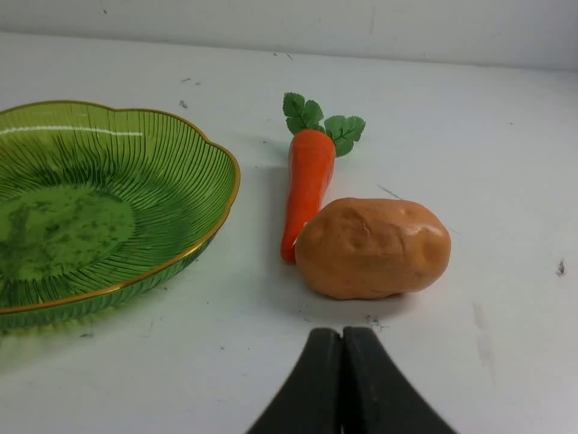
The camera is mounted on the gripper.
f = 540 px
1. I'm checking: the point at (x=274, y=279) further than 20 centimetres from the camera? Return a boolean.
true
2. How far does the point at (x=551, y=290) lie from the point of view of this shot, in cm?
35.8 centimetres
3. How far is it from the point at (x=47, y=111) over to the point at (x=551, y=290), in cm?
40.5 centimetres
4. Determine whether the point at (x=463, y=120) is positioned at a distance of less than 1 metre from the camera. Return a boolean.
true
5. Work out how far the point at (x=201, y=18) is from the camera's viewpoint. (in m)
0.720 metres
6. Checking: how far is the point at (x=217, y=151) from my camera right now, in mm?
410 millimetres
